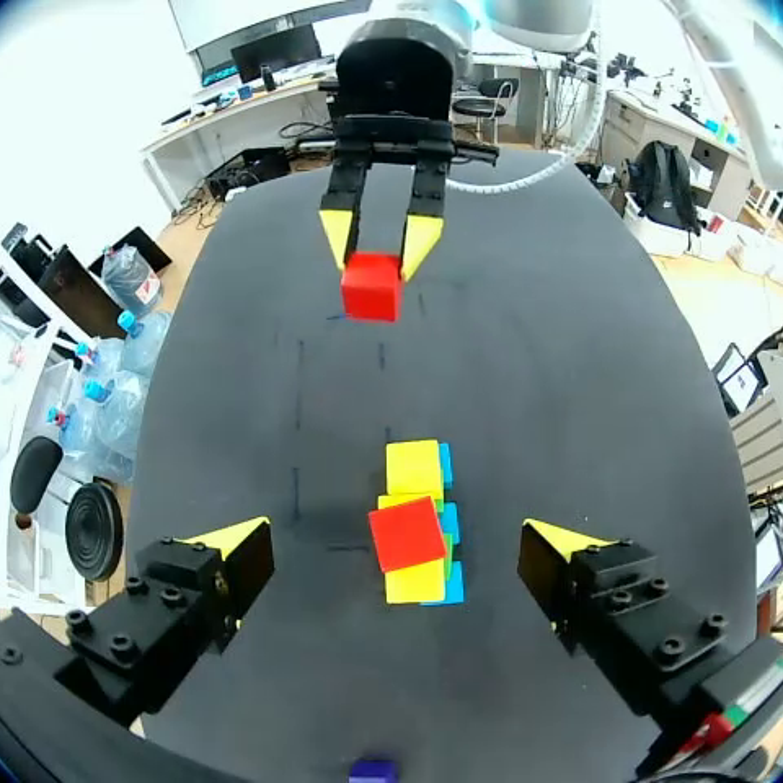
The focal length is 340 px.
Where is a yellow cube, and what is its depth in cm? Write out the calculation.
Pixel: (413, 472)
Edges: (387, 471), (441, 471)
Size in the image = 441 − 387 = 54 px
True size ≈ 3.0 cm
Depth = focal length × true size ÷ size in the image = 340 × 3.0 ÷ 54 = 18.9 cm
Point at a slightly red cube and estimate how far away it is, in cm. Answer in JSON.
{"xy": [372, 284], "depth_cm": 18.2}
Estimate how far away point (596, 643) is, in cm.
4.9
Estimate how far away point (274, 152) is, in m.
1.941
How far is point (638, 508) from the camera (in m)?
0.235
